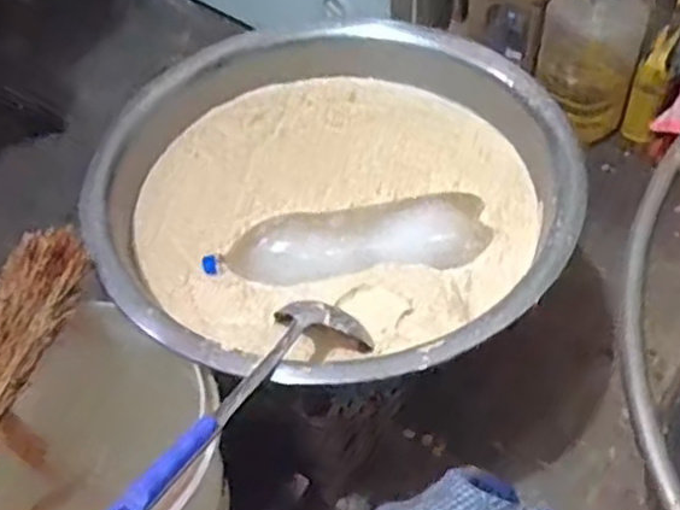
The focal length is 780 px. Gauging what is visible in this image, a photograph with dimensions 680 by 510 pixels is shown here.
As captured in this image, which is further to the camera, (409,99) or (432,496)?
(409,99)

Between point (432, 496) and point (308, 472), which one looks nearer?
point (432, 496)

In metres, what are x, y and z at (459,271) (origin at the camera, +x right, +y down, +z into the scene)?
(0.135, 0.020, 0.866)

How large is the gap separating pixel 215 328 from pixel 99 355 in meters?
0.148

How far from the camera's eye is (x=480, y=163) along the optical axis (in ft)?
3.117

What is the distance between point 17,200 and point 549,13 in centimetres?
98.8

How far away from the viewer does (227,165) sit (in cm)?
95.5

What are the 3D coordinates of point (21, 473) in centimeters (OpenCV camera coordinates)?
(-29.6, 20.4, 72.6)

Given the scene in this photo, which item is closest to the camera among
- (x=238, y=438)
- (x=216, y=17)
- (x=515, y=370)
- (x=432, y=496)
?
(x=432, y=496)

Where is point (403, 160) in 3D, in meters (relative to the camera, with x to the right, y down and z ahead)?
(0.079, -0.115, 0.966)

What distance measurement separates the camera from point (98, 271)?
2.567 ft

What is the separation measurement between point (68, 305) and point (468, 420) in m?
0.589

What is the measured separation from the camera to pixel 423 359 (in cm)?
69.8

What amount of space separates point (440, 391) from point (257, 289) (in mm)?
357

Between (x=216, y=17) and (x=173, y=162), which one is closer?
(x=173, y=162)

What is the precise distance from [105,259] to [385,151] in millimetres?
363

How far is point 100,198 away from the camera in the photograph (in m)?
0.889

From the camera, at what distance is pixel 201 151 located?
966 millimetres

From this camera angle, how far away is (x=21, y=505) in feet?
2.338

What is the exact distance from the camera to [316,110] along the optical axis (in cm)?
100.6

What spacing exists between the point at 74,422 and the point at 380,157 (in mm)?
482

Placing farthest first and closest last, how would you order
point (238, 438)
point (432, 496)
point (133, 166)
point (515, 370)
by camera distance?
point (515, 370)
point (133, 166)
point (238, 438)
point (432, 496)

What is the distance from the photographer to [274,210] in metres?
0.925
